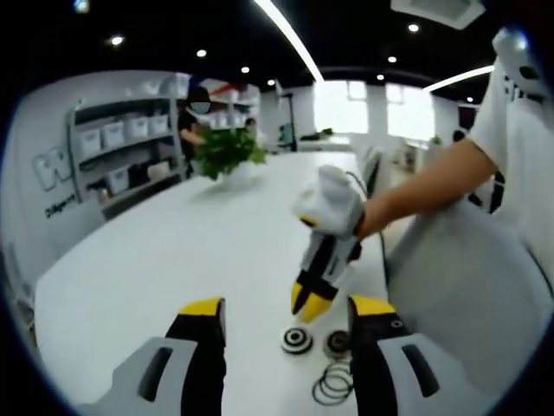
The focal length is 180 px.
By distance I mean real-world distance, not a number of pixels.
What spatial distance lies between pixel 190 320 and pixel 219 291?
26.1 cm

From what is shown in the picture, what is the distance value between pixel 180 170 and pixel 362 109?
4.55 meters

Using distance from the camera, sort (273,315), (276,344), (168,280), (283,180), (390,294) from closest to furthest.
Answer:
1. (276,344)
2. (273,315)
3. (390,294)
4. (168,280)
5. (283,180)

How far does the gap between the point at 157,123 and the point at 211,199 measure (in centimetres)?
184.0

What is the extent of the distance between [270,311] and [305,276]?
3.34 inches

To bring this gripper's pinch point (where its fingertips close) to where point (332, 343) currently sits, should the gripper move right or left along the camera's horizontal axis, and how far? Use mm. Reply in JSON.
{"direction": "right", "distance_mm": 61}

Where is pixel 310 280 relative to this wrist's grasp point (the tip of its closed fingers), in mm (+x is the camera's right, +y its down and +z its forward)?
(36, 35, 130)

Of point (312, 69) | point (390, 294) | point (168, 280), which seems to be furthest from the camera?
point (312, 69)

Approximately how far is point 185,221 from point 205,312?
1.944 ft

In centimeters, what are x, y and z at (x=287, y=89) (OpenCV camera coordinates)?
(16.0, -353.8, 442.9)

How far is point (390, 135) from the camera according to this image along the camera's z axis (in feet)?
13.25

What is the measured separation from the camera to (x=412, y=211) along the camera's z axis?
0.24 metres

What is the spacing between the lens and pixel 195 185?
1045 millimetres

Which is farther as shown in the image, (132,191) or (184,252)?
(132,191)

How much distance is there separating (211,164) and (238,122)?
11.176 ft

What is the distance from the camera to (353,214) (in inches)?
8.14

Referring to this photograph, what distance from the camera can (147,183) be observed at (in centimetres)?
174.9

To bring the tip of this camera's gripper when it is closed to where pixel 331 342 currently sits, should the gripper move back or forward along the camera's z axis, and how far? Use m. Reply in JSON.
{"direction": "forward", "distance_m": 0.071}

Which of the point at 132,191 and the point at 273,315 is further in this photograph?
the point at 132,191

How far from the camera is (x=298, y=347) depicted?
187mm

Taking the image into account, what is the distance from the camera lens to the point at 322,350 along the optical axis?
19.3cm

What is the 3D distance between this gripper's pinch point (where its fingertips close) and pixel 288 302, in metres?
0.19

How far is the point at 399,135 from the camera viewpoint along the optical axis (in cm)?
394.8

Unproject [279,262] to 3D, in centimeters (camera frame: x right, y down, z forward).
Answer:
(-0.6, 10.1, 37.5)

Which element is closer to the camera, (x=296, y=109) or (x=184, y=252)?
(x=184, y=252)

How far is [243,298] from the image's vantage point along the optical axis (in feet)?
0.96

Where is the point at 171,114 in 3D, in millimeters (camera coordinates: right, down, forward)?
(-1435, -1281, 1834)
